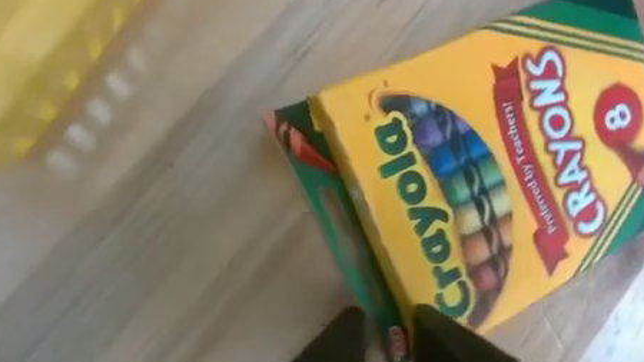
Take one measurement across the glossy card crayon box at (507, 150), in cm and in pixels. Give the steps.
Actual span ≈ 6.5 cm
Endpoints: (462, 37), (560, 283)
Span in the image = sqrt((560 - 462)^2 + (283 - 37)^2) = 265 px
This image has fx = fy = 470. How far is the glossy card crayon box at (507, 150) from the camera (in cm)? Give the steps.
Depth = focal length * actual span / span in the image = 470 * 6.5 / 265 = 11.5 cm
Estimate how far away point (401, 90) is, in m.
0.100
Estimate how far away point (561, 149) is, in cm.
11.6
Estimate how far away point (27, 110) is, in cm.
8.8
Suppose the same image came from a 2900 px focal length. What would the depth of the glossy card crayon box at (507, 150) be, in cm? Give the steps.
Depth = focal length * actual span / span in the image = 2900 * 6.5 / 265 = 71.1 cm
